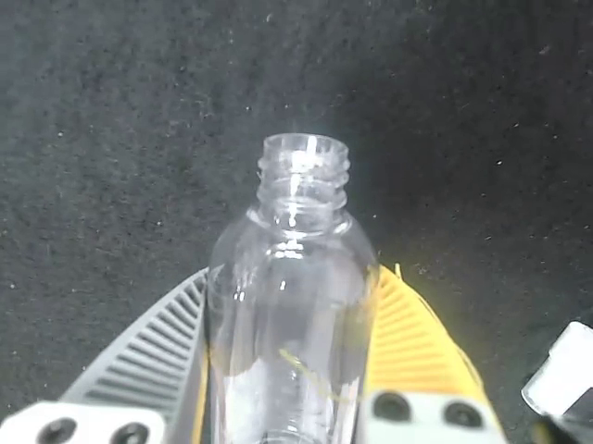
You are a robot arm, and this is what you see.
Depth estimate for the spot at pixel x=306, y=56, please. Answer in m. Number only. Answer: 0.149
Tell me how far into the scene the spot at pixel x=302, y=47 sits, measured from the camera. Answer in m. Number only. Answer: 0.148
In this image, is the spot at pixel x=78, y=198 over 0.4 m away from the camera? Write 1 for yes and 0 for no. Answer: 0
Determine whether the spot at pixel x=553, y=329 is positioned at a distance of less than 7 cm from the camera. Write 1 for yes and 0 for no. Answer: 0
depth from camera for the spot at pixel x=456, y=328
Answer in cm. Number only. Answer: 18.5
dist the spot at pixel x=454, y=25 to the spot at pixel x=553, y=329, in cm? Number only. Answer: 13.4
